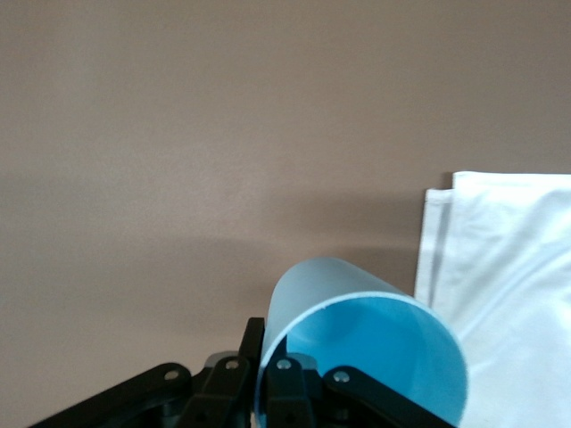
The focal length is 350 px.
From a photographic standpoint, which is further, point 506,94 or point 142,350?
point 142,350

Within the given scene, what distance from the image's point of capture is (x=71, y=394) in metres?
0.291

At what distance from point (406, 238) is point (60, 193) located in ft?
0.935

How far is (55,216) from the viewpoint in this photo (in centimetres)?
28.5

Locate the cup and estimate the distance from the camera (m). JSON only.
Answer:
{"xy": [357, 344], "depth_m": 0.192}

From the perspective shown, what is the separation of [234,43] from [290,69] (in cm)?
5.0

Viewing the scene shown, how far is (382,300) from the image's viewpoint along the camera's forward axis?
18.8 centimetres

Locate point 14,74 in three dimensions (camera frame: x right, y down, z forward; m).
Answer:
(-0.224, -0.117, 0.281)

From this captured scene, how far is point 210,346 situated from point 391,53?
0.907 feet

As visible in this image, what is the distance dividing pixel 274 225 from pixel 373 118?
11.5 centimetres

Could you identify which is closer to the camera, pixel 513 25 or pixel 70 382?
pixel 513 25

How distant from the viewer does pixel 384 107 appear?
0.886ft

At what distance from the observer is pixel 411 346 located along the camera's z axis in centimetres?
16.0

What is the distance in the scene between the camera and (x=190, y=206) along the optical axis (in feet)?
0.919

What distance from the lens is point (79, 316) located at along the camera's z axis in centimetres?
28.8

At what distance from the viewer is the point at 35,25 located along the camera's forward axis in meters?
0.279

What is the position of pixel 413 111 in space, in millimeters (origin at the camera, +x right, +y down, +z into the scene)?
(98, -83, 269)
